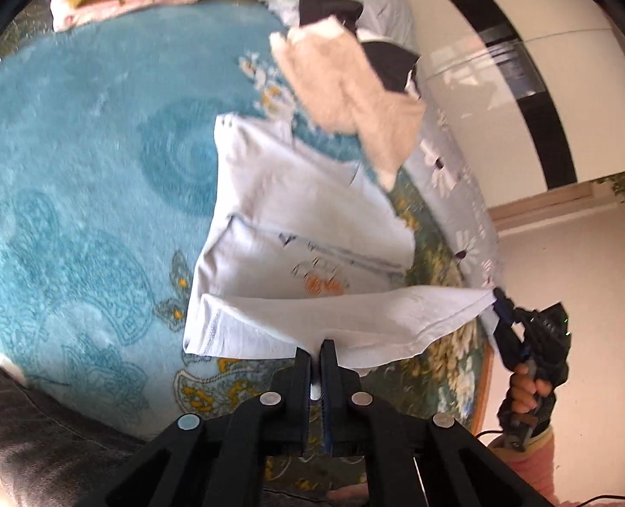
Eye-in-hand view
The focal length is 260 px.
(1) Depth of the spot at pixel column 214, row 176 from the viewer in centimetres? No need to be exact. Leave out the unit.
Solution: 28
(2) Depth of the spot at pixel column 526, row 354 from the viewer in centimetres? No need to be exact. Leave out the unit.
Solution: 25
(3) Depth of the spot at pixel column 195, row 404 from the viewer in centimetres? No need to be exact. Leave out the unit.
Solution: 20
(4) Depth of the spot at pixel column 369, row 240 from the viewer in centimetres? No need to be exact. Leave out the unit.
Solution: 43
(5) Depth of the spot at pixel column 333, row 462 from the viewer in centimetres? No need to be exact. Leave out the unit.
Solution: 28
(6) Depth of the spot at pixel column 324, row 262 from the viewer in centimetres? No need to be exact. Leave out the unit.
Solution: 36
(7) Please report the distance between the lens and the spot at pixel column 234, row 180. (Unit: centimetres) No need to be exact. Leave out the unit.
Solution: 27
